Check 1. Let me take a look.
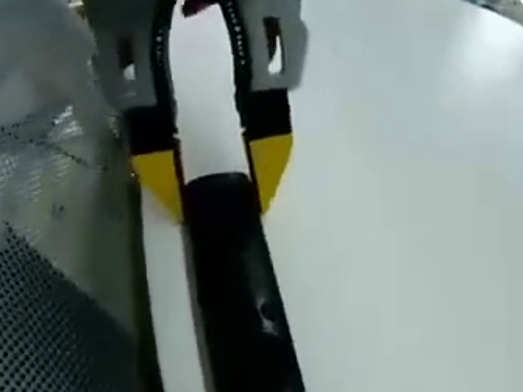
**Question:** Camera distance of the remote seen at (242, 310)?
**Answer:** Approx. 13.6 cm

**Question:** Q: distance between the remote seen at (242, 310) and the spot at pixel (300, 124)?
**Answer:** Approx. 14.8 cm

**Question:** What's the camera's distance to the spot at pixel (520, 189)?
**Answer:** Approx. 21.9 cm

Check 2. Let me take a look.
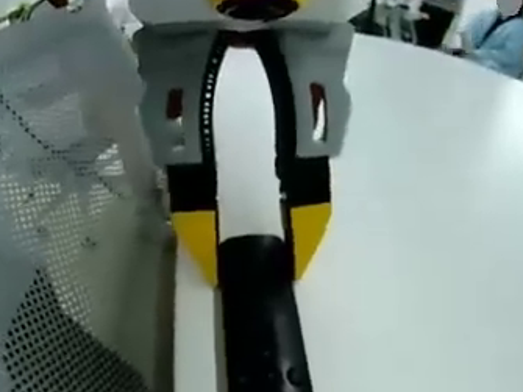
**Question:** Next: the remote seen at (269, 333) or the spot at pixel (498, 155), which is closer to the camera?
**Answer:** The remote seen at (269, 333)

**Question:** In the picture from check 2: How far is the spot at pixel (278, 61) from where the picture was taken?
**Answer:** Approx. 13.6 cm

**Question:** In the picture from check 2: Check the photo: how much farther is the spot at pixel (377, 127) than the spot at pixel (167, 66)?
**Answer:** Approx. 20.0 cm

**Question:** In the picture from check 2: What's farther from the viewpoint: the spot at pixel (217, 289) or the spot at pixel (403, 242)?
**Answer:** The spot at pixel (403, 242)

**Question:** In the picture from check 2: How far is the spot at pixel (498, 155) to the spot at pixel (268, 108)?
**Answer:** Approx. 27.4 cm

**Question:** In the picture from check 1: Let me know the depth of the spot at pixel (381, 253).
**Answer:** Approx. 17.3 cm

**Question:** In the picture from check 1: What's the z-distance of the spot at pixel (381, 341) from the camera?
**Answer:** Approx. 14.2 cm

